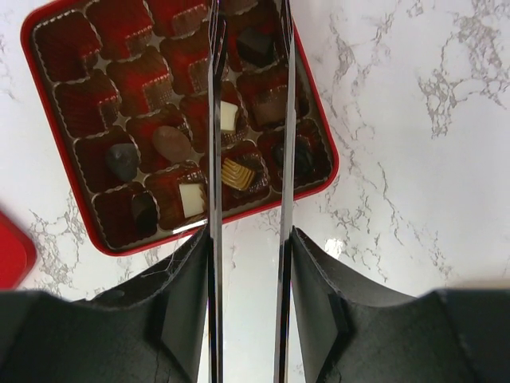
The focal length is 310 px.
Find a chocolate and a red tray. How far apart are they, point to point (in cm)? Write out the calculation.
Chocolate: pixel (256, 45), depth ≈ 22.5 cm
Red tray: pixel (119, 65), depth ≈ 22.6 cm
Offset across the image ≈ 10.1 cm
Depth offset = 22.6 − 22.5 = 0.1 cm
Straight-line distance = √(offset across the image² + depth offset²) = √(10.1² + 0.1²) = 10.1 cm
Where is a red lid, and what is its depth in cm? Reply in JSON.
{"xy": [17, 246], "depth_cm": 28.8}
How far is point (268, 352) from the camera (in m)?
0.272
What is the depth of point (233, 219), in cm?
20.9
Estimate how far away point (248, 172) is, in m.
0.234
